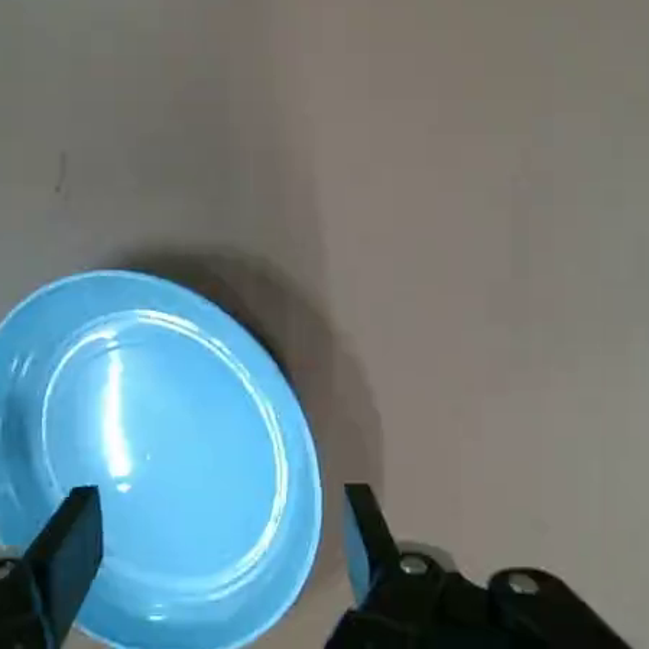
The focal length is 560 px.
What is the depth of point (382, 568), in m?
0.104
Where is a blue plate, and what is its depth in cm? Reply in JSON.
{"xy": [117, 382], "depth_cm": 29.1}
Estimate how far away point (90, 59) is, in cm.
27.3
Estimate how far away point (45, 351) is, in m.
0.299
